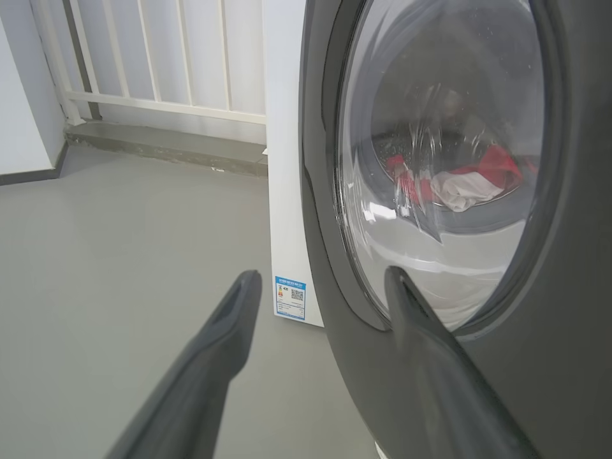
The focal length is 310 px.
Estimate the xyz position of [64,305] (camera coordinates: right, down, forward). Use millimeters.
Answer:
(-532, 168, 722)

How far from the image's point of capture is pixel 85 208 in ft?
3.552

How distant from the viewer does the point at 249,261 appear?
870 millimetres

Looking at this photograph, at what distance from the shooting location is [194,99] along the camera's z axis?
4.165ft

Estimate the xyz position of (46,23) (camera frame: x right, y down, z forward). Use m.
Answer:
(-1.015, -0.803, 1.219)

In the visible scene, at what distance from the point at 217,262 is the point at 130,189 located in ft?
1.928

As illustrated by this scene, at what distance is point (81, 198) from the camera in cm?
114.2

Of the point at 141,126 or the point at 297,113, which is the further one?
the point at 141,126

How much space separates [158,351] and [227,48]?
3.331 ft

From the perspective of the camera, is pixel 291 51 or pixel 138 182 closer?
pixel 291 51

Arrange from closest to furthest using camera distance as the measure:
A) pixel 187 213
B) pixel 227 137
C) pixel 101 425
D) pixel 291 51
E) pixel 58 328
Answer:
pixel 291 51, pixel 101 425, pixel 58 328, pixel 187 213, pixel 227 137

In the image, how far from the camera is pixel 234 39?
43.27 inches

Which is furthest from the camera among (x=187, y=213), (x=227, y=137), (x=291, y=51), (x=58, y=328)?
(x=227, y=137)

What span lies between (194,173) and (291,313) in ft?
2.936

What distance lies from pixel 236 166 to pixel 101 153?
2.237ft

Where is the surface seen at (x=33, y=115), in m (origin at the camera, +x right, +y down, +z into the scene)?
(-0.983, -0.411, 1.156)

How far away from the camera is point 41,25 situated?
4.007ft

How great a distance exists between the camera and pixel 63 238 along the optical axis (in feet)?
3.069

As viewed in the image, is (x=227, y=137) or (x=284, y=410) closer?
(x=284, y=410)

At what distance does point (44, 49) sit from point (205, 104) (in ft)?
2.245

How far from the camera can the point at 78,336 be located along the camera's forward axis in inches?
25.72

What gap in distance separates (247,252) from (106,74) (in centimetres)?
104.4

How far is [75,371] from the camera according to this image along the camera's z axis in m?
0.587
